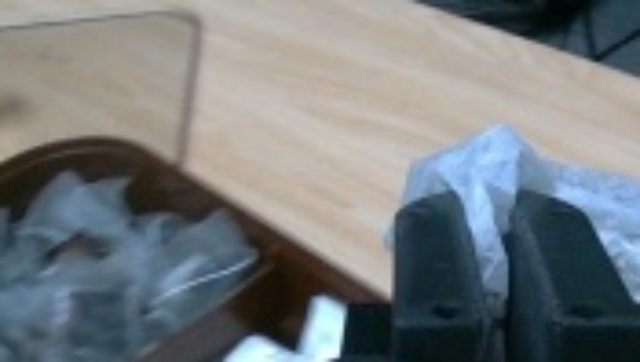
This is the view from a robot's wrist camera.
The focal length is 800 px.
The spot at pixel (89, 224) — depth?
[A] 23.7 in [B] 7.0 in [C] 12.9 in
C
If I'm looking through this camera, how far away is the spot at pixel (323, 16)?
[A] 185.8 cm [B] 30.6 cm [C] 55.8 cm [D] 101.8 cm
C
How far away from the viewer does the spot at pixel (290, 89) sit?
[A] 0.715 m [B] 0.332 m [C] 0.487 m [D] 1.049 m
C
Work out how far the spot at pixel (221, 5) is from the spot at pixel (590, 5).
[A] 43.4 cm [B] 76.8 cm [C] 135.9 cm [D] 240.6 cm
C
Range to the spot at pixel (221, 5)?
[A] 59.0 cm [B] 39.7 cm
A
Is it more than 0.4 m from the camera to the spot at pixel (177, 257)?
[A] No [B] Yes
A
